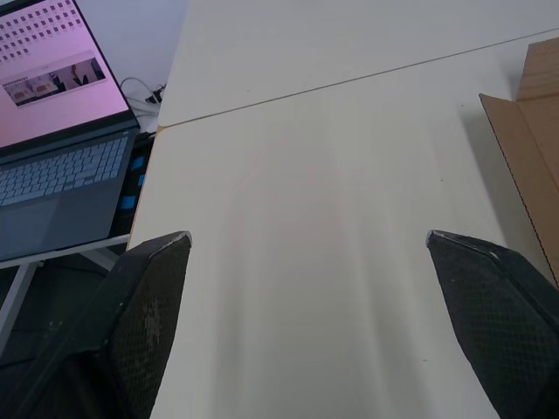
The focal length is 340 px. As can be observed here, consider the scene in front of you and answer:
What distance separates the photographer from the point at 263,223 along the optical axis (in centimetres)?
23.2

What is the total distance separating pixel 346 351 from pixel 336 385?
0.055ft

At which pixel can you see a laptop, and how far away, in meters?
[52, 131], 0.650 meters

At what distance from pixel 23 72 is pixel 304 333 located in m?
0.666

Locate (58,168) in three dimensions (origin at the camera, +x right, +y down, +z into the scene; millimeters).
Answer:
(-412, -77, 629)

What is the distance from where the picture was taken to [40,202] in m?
0.591

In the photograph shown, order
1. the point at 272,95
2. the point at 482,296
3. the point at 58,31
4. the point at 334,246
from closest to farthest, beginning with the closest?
the point at 482,296, the point at 334,246, the point at 272,95, the point at 58,31

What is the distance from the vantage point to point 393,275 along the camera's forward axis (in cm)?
19.0

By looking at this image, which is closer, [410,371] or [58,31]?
[410,371]

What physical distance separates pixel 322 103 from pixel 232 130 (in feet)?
0.261

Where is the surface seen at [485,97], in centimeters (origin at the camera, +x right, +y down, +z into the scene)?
(13.7, -7.6, 22.7)

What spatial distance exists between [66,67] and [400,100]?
0.582 meters

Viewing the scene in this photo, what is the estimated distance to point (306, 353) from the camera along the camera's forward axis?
0.181 meters

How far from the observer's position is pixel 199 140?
0.300m

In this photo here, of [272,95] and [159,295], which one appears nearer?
[159,295]

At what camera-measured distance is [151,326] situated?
2.78 inches

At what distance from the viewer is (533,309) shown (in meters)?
0.060

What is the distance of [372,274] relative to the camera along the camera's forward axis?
0.194 m
